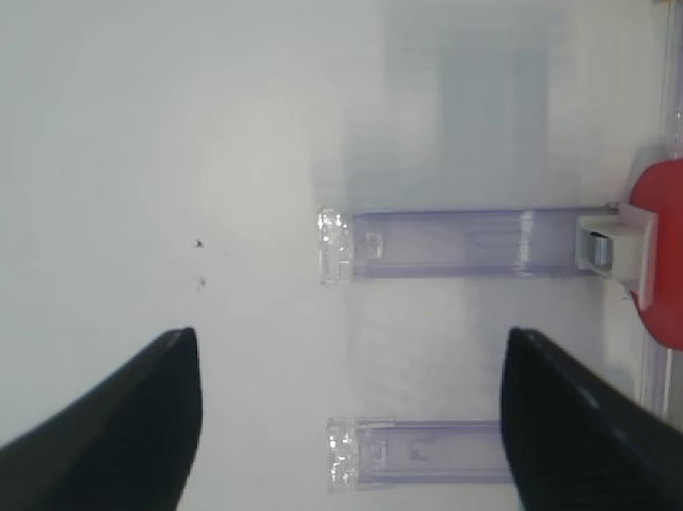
Q: What distance separates pixel <227, 84> from the camera (inches)?
A: 11 in
Q: Check whether the distance from the camera to pixel <577, 366> exceeds 9 in.
A: No
Q: Find the depth of pixel <420, 269>. Give it in inches.
A: 12 in
Q: What is the distance between pixel <334, 147> and pixel <546, 154>, measured point to point (inches)?
A: 4 in
Q: I'd like the distance from the camera to pixel <596, 385>. Give it in inches.
A: 4 in
Q: Checking: how far is pixel <533, 294> from my camera right now (inches)?
A: 12 in
Q: please estimate depth for pixel <334, 147>
Give it in inches.
A: 11 in
